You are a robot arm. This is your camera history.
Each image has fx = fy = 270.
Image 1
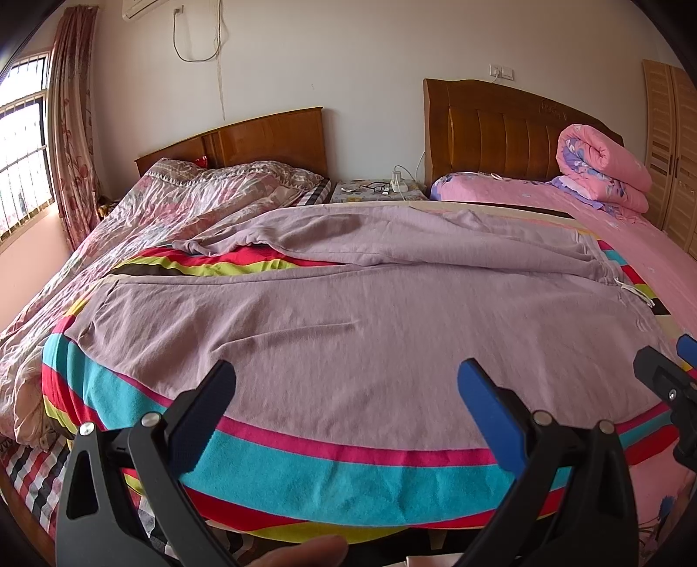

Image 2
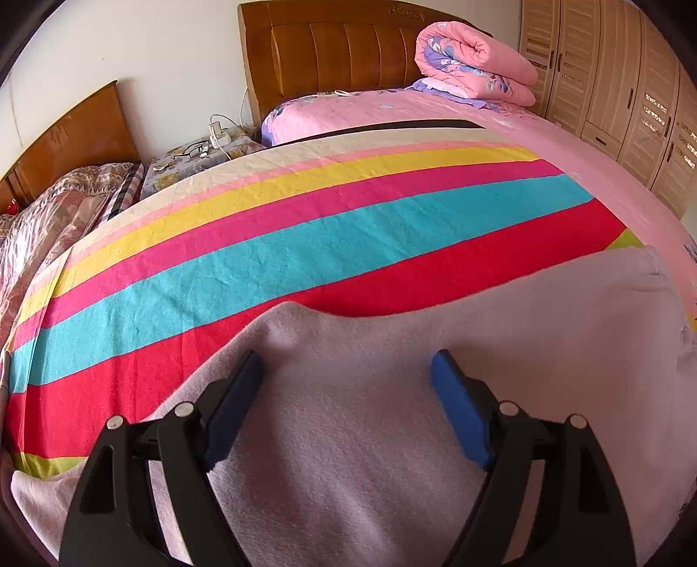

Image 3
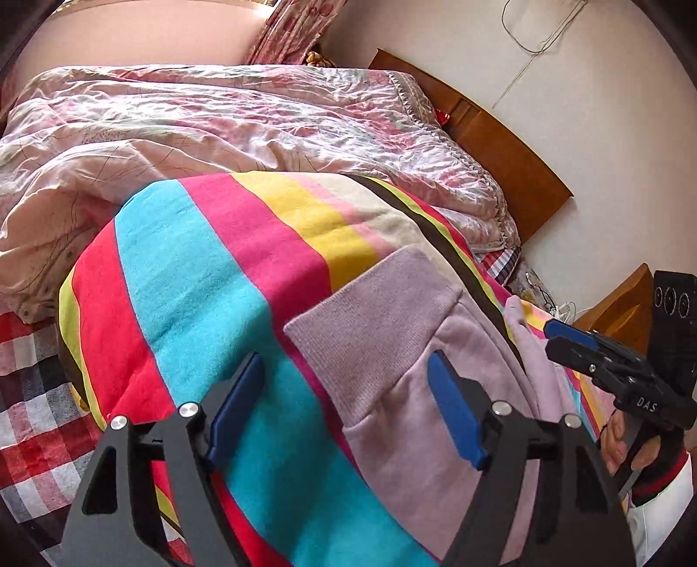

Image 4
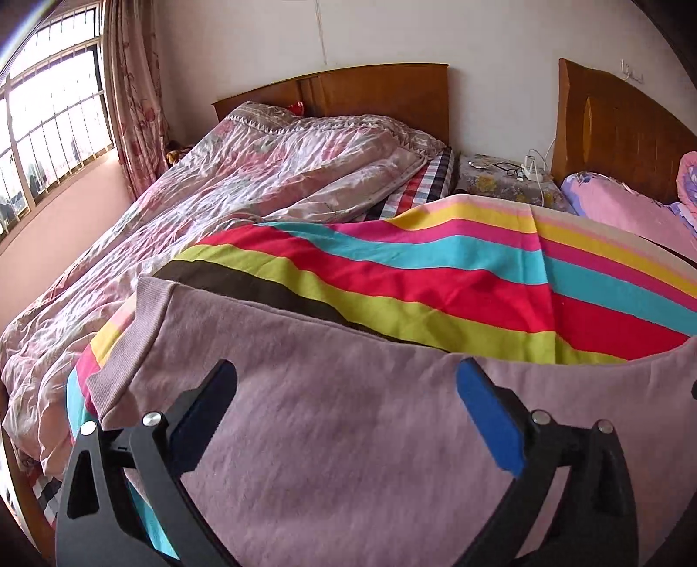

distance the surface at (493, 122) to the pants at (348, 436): 148.5 cm
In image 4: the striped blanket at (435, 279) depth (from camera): 25.8 cm
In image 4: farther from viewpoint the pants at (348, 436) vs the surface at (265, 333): the surface at (265, 333)
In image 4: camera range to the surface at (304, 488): 11.8 cm
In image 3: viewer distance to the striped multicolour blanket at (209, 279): 13.4 cm
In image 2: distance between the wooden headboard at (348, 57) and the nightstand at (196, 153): 82.2 cm
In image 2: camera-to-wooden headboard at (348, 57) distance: 92.3 cm
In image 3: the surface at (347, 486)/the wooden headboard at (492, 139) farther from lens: the wooden headboard at (492, 139)
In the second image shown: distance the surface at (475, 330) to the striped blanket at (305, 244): 11.8 cm
